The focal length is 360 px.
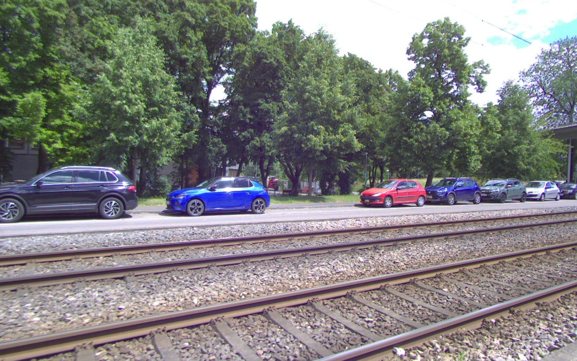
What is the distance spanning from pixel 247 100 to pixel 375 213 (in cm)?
1516

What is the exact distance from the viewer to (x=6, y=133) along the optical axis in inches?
780

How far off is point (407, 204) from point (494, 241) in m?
10.8

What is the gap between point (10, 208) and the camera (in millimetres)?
8045

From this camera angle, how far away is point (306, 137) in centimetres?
1972

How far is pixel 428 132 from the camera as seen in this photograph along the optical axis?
24.9 meters

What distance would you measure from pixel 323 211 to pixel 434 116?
16.1 m

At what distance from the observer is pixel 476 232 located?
10.5m

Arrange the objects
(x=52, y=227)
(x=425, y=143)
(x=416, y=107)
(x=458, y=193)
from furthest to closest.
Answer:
(x=416, y=107), (x=425, y=143), (x=458, y=193), (x=52, y=227)

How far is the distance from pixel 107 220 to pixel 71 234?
3588 millimetres

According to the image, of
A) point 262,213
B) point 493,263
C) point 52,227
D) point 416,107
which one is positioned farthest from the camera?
point 416,107

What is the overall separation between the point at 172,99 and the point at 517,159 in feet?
97.0

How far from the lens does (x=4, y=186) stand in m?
7.98

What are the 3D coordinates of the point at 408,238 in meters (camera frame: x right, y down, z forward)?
(2.94, 1.36, 8.95)

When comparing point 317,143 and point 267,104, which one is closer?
point 317,143

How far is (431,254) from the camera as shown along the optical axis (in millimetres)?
7455

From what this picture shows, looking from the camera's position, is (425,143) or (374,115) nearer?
(425,143)

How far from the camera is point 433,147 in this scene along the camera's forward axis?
81.2 ft

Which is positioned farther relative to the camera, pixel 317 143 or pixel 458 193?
pixel 458 193

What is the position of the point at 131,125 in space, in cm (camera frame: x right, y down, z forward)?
(-637, -216, 1458)

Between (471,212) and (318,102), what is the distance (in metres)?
8.96

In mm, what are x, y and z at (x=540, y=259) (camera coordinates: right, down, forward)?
(5116, 1542, 7438)

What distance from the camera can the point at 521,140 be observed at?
3162 cm
